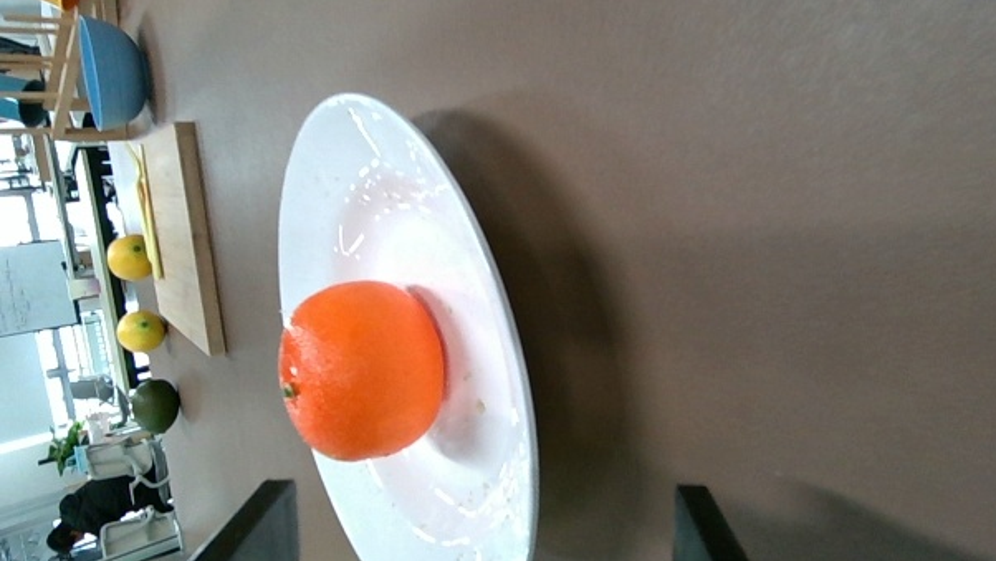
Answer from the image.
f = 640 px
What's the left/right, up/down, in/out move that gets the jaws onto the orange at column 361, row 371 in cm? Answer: 5.2 centimeters left, 1.2 centimeters up, 7.6 centimeters forward
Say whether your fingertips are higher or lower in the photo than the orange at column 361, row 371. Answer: lower
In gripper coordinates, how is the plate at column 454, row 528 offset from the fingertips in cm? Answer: 2.0 centimeters left, 5.6 centimeters down, 8.6 centimeters forward
